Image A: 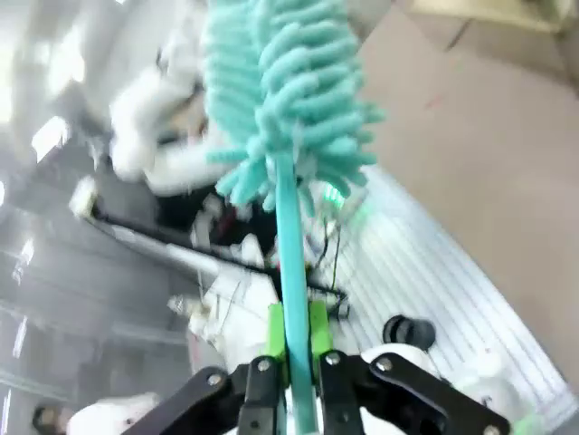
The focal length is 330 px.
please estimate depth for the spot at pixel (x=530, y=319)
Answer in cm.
39.2cm

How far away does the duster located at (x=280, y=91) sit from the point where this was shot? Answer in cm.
13.3cm

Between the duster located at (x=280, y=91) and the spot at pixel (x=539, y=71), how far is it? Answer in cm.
66.0cm

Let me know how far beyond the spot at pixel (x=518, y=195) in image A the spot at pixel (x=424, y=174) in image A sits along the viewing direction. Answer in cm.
21.8cm

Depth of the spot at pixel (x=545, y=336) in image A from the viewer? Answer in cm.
36.3cm

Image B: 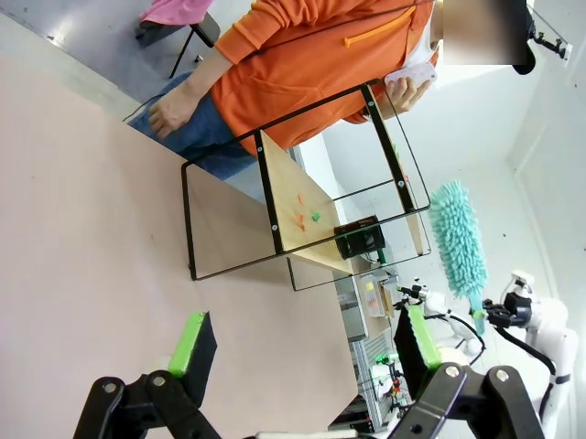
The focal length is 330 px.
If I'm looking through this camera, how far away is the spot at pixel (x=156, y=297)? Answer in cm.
42.2cm

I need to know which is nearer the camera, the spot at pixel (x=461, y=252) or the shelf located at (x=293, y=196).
The shelf located at (x=293, y=196)

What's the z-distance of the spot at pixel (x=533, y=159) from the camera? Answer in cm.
318.6cm

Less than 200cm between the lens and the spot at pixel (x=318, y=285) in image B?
Yes

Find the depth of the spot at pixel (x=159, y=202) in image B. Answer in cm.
49.5cm

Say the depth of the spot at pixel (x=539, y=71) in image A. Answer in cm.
45.7cm

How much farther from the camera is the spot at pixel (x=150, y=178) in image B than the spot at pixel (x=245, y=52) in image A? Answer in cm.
35.0cm

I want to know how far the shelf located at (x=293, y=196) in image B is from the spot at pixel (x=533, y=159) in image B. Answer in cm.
395.0cm

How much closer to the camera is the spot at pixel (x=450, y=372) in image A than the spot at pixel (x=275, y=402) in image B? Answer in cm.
8.9cm

